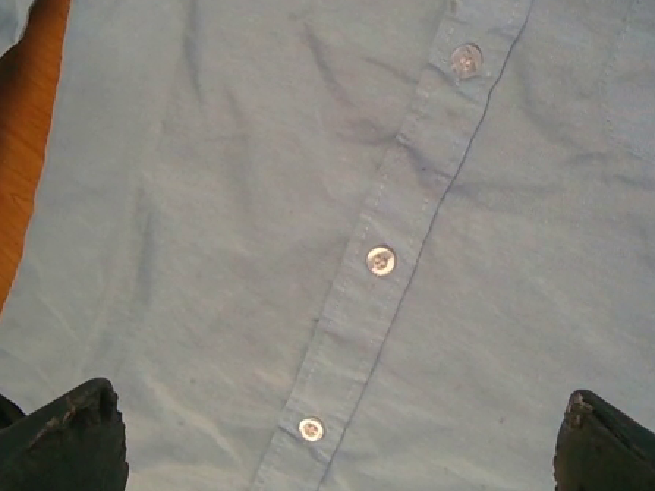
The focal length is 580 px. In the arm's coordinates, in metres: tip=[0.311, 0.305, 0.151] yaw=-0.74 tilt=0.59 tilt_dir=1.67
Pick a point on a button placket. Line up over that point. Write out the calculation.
Button placket: at (381, 261)
Going straight down, the gripper lands at: (504, 265)
Gap right in the image ≈ -0.048 m
Gap up in the image ≈ -0.002 m
Image right, in the arm's axes = (cos(yaw), sin(yaw)) = (cos(-0.74), sin(-0.74)) = (0.738, -0.674)
Image up, in the arm's axes = (-sin(yaw), cos(yaw)) = (0.674, 0.738)
Move = gap right × image right + gap up × image up = -0.048 × (0.738, -0.674) + (-0.002) × (0.674, 0.738) = (-0.037, 0.031) m
Target = tip + move = (0.311, 0.305) + (-0.037, 0.031) = (0.274, 0.336) m
Distance to move = √((-0.037)² + 0.031²) = 0.048 m
Lined up already (within 0.02 m)? 0.048 ≥ 0.02, so no
